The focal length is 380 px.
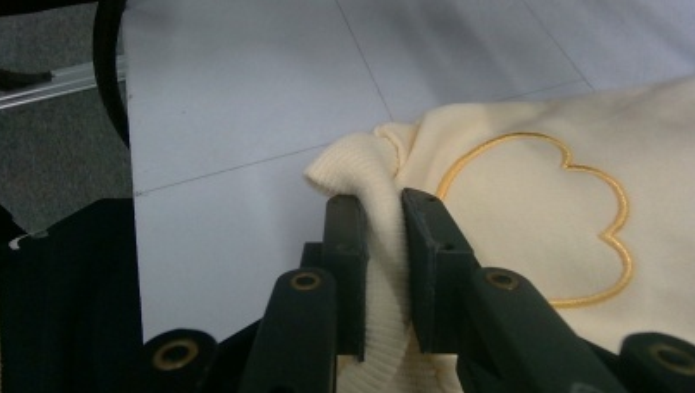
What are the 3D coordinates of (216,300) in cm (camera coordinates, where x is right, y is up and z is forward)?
(-4.5, -3.6, 12.7)

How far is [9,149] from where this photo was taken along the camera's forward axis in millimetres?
905

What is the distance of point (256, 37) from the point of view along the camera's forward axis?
0.182 m

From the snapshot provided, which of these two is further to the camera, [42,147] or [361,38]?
[42,147]

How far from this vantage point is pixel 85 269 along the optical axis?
0.679 feet

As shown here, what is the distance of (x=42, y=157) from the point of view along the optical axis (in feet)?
2.941

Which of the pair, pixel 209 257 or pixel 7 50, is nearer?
pixel 209 257

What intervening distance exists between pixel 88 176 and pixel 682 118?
1042 millimetres

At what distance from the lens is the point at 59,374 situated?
17.7 centimetres

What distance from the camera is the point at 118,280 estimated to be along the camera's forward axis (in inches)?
8.05

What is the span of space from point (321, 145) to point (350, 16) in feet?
0.259

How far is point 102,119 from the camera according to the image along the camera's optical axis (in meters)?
0.946

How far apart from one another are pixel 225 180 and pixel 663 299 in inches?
5.52

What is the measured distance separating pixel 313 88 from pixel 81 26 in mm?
1265

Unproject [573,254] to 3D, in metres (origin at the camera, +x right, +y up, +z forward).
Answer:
(0.056, -0.014, 0.093)

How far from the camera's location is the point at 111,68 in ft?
0.609

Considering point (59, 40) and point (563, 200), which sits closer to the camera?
point (563, 200)
